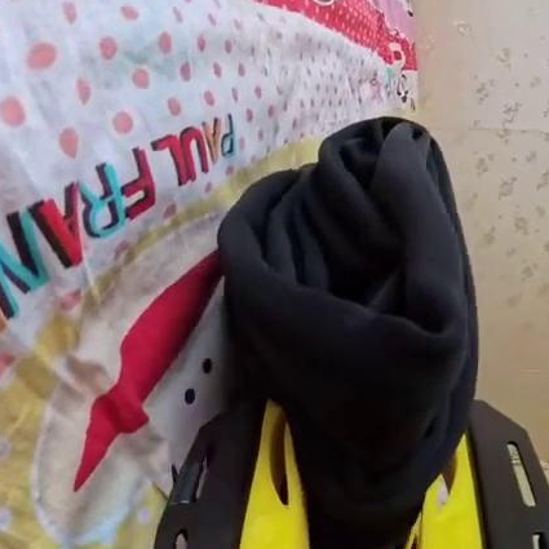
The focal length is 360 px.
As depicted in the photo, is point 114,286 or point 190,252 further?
point 190,252

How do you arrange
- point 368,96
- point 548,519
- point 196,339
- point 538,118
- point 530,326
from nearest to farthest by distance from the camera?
point 548,519 → point 196,339 → point 368,96 → point 538,118 → point 530,326

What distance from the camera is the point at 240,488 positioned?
7.6cm

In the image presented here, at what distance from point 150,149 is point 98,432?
0.312 feet

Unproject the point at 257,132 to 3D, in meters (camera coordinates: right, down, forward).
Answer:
(-0.012, -0.084, 0.216)

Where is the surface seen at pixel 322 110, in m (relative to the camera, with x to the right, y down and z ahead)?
(0.035, -0.149, 0.323)

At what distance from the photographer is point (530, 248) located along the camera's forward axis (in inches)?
51.11

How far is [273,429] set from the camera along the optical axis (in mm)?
92

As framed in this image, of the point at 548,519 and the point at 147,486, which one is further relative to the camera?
the point at 147,486

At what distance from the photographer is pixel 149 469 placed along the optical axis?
0.397ft

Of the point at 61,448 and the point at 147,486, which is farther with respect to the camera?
the point at 147,486

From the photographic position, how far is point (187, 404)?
0.144 metres

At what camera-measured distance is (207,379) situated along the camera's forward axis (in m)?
0.156

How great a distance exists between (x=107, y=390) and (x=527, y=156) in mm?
1511

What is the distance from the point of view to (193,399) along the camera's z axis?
0.483 ft

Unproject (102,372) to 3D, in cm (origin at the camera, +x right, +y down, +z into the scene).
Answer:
(-5.6, 2.7, 11.2)

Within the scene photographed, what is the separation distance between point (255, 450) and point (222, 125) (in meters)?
0.147

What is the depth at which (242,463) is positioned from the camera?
0.274 feet

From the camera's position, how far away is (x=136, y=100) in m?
0.121

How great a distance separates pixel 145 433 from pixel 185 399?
0.025 metres

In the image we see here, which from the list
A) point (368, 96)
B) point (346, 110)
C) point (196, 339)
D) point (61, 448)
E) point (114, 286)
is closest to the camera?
point (61, 448)

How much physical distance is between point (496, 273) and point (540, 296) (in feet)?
0.801
